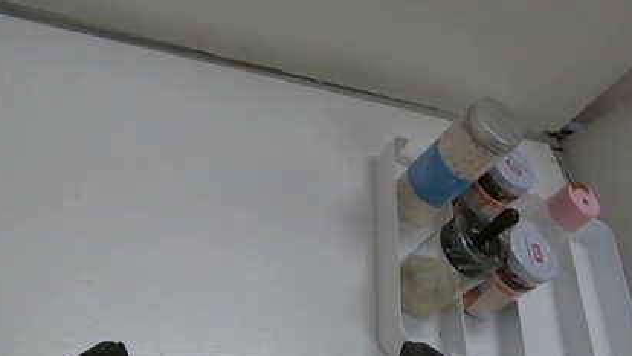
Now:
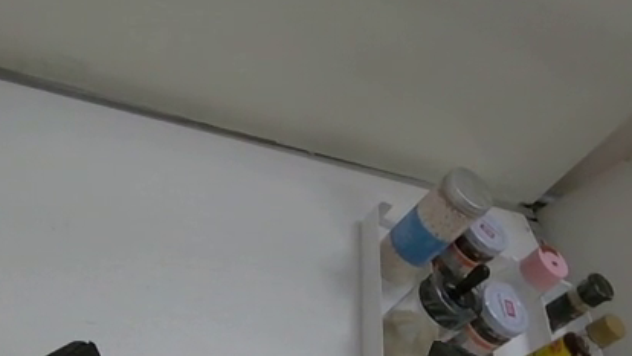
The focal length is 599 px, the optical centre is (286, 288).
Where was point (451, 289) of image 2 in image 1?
[475, 235]
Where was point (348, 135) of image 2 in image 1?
[361, 61]
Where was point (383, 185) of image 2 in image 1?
[399, 116]
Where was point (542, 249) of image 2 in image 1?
[572, 186]
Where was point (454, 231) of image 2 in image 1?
[478, 169]
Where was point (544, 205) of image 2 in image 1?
[570, 133]
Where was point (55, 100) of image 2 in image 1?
[34, 29]
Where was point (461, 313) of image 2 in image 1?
[486, 262]
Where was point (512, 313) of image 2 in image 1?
[539, 259]
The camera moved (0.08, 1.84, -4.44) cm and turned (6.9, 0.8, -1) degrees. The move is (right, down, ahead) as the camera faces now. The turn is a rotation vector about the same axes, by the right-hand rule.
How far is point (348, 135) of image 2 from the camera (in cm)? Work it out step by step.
In image 1: (361, 61)
Lens distortion: small
With the camera's turn undone = (361, 61) rotated by (-6.9, -0.8, 1) degrees = (353, 142)
Shift in y = 142 - 135 = 7 px, too small to triangulate
Estimated depth: about 79.5 cm
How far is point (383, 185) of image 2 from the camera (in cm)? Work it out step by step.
In image 1: (399, 116)
Lens distortion: small
With the camera's turn undone = (399, 116) rotated by (-6.9, -0.8, 1) degrees = (390, 194)
Shift in y = 194 - 185 = 9 px, too small to triangulate
Estimated depth: about 82.4 cm
